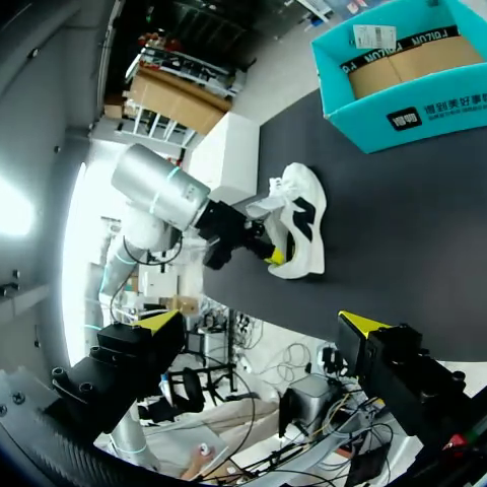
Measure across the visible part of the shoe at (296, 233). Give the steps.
Real size ≈ 23.5 cm
Endpoints: (277, 179), (311, 272)
Apparent size = √((311 − 277)² + (272 − 179)²) = 99 px
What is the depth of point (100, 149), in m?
3.865
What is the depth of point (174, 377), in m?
2.171
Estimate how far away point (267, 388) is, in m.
1.574
